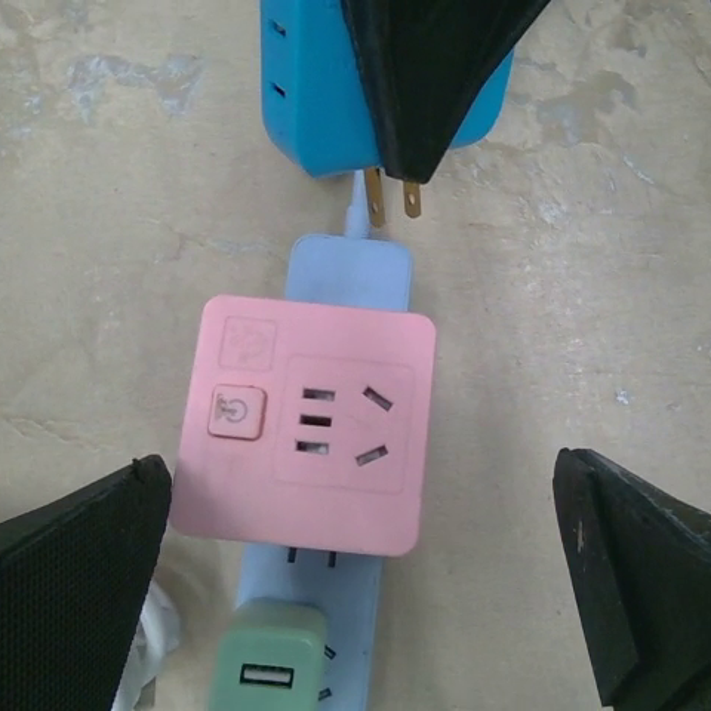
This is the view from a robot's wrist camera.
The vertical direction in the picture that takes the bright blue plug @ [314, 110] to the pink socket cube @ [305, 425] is down.
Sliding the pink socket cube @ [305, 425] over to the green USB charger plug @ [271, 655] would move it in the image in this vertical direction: down.
